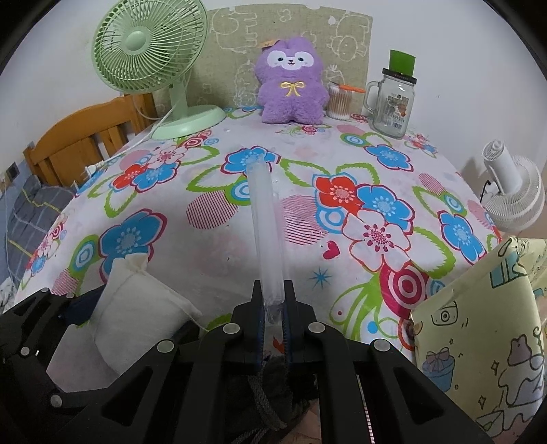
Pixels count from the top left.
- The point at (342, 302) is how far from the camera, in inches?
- 5.5 in.
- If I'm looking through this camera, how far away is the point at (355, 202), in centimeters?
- 20.8 cm.
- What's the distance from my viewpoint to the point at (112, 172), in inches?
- 10.9 in.
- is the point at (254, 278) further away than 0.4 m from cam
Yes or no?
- No.
